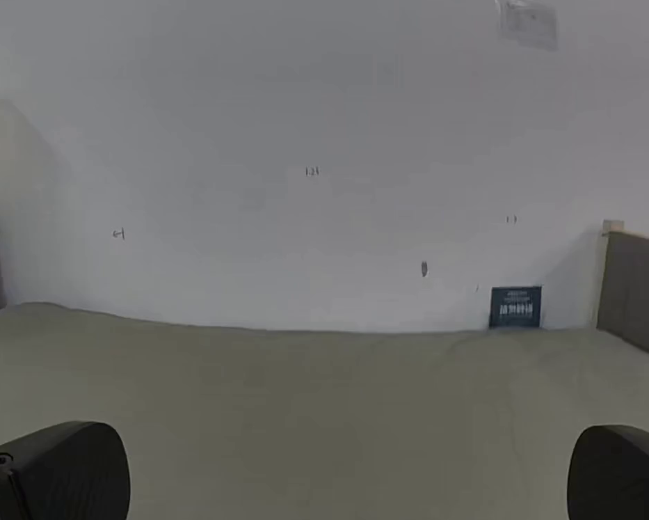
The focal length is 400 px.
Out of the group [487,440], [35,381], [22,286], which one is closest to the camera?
[487,440]

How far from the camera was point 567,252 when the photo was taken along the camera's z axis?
3.644ft

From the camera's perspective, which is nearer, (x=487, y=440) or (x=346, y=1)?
(x=487, y=440)

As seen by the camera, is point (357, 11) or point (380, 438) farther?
point (357, 11)

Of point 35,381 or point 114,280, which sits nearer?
point 35,381

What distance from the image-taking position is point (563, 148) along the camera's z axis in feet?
3.46

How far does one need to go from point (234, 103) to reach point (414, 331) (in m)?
0.88

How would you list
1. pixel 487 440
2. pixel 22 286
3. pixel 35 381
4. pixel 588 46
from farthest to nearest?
pixel 22 286 > pixel 588 46 > pixel 35 381 > pixel 487 440

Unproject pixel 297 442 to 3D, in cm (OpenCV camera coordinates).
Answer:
(-4.8, 30.3, 61.6)

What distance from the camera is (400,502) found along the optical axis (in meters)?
0.47

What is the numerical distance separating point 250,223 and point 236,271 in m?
0.15

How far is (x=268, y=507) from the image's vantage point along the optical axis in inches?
18.40

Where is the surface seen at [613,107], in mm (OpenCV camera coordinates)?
(956, -497, 1011)

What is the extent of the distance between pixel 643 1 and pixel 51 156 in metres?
2.24

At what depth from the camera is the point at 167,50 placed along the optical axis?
3.510 feet

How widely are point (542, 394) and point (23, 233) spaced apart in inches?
66.80

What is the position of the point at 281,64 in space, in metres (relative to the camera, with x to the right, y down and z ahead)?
(-0.134, -0.570, 1.064)

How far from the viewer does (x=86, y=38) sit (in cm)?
107.3

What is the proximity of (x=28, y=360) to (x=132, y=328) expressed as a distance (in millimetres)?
351

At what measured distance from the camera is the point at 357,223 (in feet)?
3.73

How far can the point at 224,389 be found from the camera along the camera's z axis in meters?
0.79

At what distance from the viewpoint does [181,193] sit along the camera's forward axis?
1151mm

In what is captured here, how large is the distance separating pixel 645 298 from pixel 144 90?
5.194 ft
